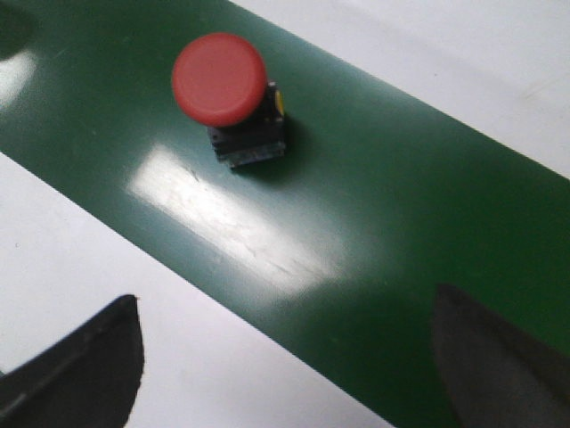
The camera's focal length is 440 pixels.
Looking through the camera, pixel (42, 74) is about 26.6 centimetres away.
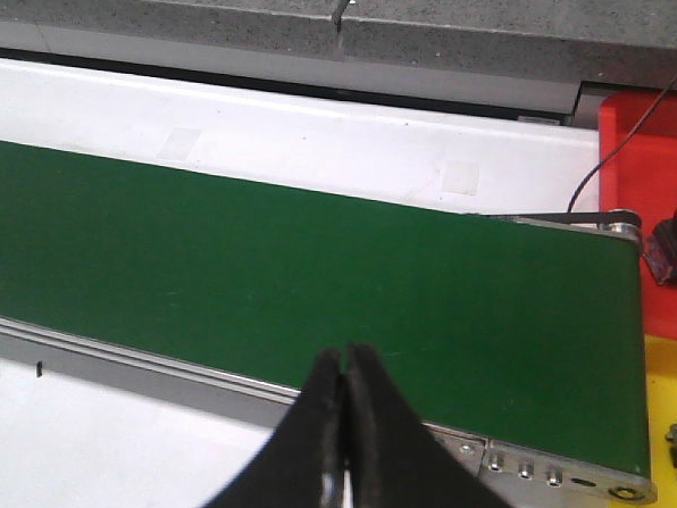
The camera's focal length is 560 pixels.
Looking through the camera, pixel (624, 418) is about 28.8 centimetres away.
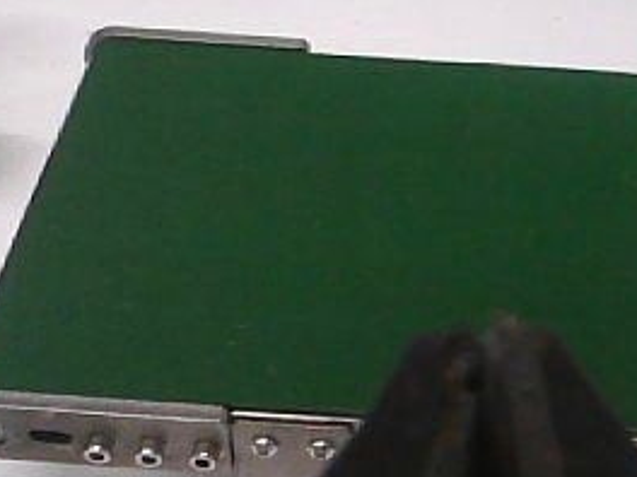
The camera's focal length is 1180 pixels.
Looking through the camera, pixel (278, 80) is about 41.8 centimetres away.
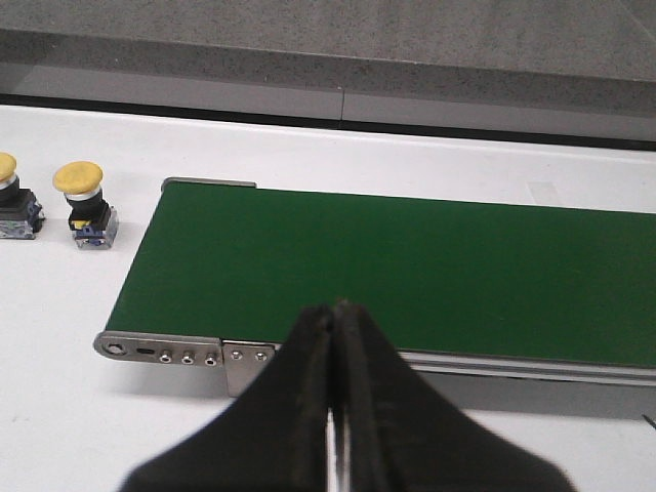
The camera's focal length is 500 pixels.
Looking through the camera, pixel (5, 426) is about 34.2 centimetres away.
